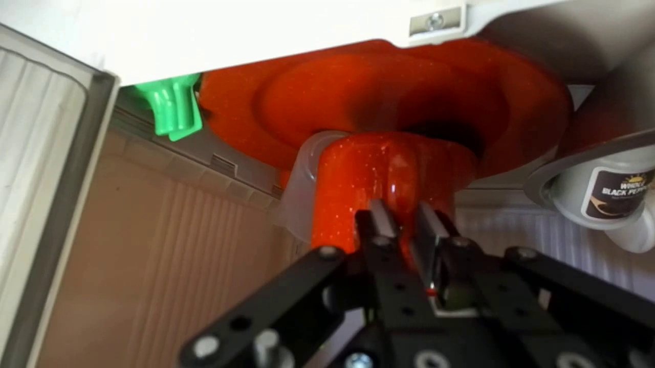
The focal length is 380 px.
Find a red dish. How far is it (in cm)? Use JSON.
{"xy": [328, 94], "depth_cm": 27.2}
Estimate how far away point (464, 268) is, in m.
0.112
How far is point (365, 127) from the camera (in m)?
0.310
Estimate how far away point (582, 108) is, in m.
0.207
